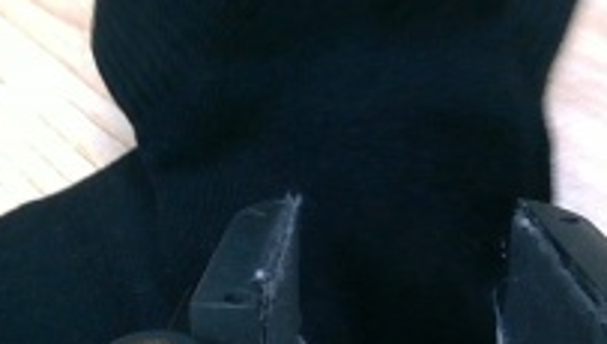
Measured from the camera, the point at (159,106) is 16.9 cm away.
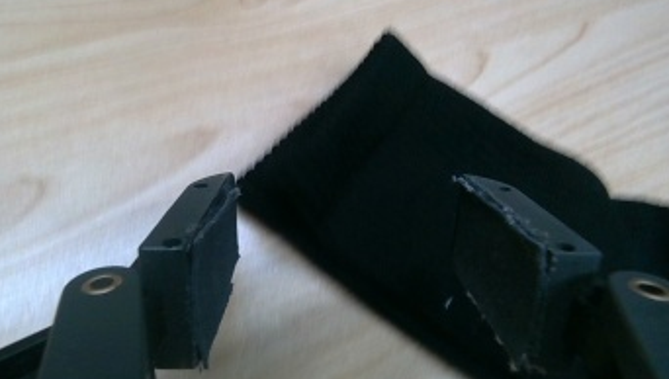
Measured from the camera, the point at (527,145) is 15.1 cm away.
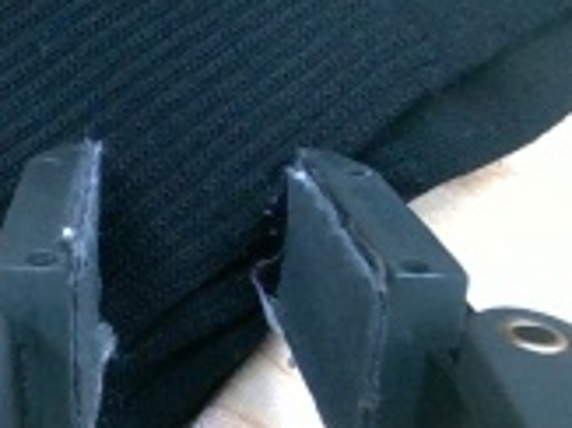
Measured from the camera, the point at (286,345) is 10.1 cm away.
